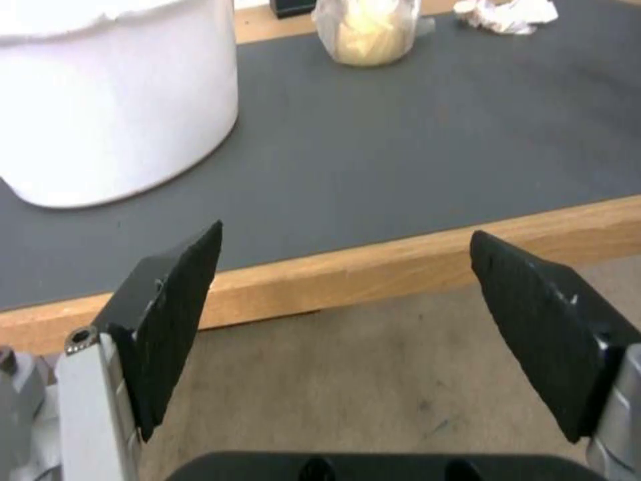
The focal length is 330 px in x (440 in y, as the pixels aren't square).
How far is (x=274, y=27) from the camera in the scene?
545mm

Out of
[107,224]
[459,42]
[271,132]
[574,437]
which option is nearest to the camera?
[574,437]

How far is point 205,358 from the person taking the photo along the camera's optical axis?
1.050 metres

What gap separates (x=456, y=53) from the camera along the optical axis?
0.368 m

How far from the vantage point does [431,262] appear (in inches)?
7.05

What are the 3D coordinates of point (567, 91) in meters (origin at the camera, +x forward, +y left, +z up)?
(0.280, -0.216, 0.098)

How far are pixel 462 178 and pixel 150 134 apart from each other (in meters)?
0.208

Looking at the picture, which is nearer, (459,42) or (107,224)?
(107,224)

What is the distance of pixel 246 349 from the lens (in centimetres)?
105.9

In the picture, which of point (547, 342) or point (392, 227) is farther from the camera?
point (392, 227)

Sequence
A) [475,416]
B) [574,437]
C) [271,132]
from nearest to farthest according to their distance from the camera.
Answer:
1. [574,437]
2. [271,132]
3. [475,416]

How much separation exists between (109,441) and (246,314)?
12.6cm

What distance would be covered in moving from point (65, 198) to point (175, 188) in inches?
2.75

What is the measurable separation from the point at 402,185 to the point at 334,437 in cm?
74.7

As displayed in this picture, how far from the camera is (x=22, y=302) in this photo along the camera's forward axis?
0.182m

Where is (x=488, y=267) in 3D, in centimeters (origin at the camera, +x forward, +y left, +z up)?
(11.2, -5.9, -0.6)

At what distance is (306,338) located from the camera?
3.463ft

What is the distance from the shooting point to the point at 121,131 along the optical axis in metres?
0.204

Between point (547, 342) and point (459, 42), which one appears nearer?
point (547, 342)

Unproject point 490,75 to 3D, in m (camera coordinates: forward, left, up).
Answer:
(0.317, -0.168, 0.123)

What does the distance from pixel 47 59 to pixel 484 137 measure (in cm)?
27.7

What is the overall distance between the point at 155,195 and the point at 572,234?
26.9 cm

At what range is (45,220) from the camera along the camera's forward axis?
231 millimetres
